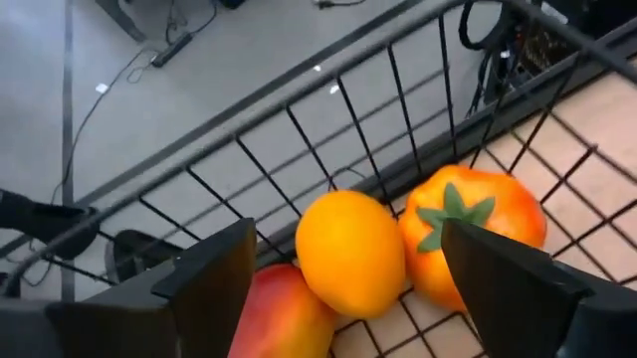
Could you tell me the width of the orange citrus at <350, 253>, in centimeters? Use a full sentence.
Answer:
The real-world width of the orange citrus at <350, 253> is close to 5.6 centimetres.
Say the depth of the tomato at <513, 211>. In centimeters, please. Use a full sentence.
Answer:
The tomato at <513, 211> is at a depth of 16.0 centimetres.
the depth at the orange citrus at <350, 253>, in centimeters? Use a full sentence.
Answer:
The orange citrus at <350, 253> appears at a camera distance of 15.6 centimetres.
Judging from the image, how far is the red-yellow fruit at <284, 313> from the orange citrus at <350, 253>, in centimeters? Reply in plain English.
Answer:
Straight-line distance, the red-yellow fruit at <284, 313> to the orange citrus at <350, 253>: 5.1 centimetres.
